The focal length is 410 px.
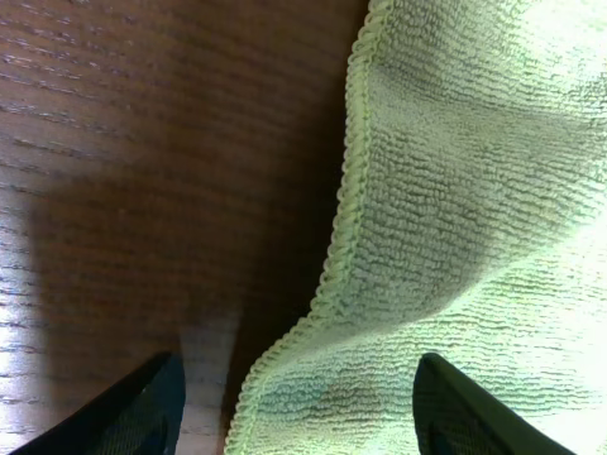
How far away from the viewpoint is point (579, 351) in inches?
5.67

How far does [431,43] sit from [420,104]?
1.5 centimetres

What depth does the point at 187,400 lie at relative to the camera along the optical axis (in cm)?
10.0

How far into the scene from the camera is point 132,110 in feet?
0.265

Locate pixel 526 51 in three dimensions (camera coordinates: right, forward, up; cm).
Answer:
(5.9, 10.9, 4.7)

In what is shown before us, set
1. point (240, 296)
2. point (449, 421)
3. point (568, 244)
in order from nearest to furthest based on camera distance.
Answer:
point (449, 421) < point (240, 296) < point (568, 244)

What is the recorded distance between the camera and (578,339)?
5.59 inches

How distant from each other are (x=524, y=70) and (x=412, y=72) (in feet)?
0.115

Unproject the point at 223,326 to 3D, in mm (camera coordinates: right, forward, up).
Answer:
(-19, 99, -24)

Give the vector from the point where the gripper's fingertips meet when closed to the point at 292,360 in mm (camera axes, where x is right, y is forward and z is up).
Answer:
(0, 3, 2)

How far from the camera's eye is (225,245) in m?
0.094

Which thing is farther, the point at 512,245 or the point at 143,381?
the point at 512,245

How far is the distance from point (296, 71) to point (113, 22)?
3.8 cm

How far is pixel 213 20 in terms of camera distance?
0.271 feet

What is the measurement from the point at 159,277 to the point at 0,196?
34 millimetres

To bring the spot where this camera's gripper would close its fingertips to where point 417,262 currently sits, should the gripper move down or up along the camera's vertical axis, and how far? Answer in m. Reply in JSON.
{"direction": "up", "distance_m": 0.026}

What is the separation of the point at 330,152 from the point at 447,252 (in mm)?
37

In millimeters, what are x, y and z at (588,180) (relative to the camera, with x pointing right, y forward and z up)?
(80, 116, 13)

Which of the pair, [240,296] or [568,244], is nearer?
[240,296]

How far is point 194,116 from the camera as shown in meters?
0.086

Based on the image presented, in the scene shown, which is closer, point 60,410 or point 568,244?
point 60,410

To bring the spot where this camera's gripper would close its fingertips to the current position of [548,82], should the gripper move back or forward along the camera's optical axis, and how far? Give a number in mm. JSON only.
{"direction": "forward", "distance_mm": 19}

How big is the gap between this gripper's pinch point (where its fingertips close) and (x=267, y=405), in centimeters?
1.3

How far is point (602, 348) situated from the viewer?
0.487 feet

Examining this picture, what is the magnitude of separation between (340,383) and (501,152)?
0.072 m

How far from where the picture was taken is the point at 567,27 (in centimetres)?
11.2

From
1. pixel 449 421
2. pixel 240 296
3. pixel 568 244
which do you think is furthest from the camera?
pixel 568 244
